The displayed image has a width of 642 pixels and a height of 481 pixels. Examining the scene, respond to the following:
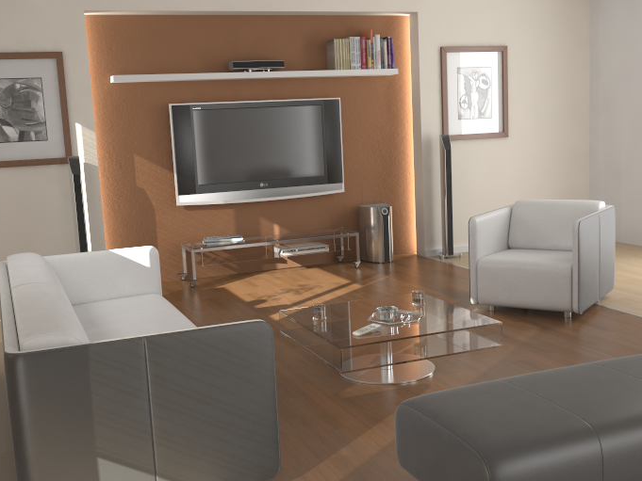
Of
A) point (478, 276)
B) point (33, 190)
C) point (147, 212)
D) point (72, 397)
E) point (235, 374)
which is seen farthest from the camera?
point (147, 212)

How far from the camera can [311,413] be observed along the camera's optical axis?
3.92m

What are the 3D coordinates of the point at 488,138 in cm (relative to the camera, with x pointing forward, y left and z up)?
(824, -165, 100)

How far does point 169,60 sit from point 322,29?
4.80ft

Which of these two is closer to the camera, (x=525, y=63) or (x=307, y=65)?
(x=307, y=65)

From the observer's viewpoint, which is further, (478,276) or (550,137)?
(550,137)

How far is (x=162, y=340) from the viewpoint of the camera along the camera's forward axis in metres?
2.88

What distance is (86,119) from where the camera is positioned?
6828mm

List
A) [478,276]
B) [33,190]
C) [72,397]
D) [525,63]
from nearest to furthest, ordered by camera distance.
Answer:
[72,397] < [478,276] < [33,190] < [525,63]

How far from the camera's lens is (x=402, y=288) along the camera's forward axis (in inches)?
262

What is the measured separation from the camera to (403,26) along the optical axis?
8026 millimetres

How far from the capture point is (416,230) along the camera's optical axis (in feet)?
27.0

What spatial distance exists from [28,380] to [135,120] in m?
4.76

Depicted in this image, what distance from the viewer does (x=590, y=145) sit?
8.67 m

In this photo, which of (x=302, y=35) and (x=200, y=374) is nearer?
(x=200, y=374)

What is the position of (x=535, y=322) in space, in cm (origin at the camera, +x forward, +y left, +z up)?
(540, -139, -53)

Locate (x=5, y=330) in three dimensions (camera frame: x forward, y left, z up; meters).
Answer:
(3.04, 1.14, -0.33)

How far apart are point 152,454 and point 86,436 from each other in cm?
24

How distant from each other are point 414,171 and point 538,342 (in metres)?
3.50

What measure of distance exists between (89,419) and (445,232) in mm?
5530

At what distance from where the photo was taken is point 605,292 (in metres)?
5.83

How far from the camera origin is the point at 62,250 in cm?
688

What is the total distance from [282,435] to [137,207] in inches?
160
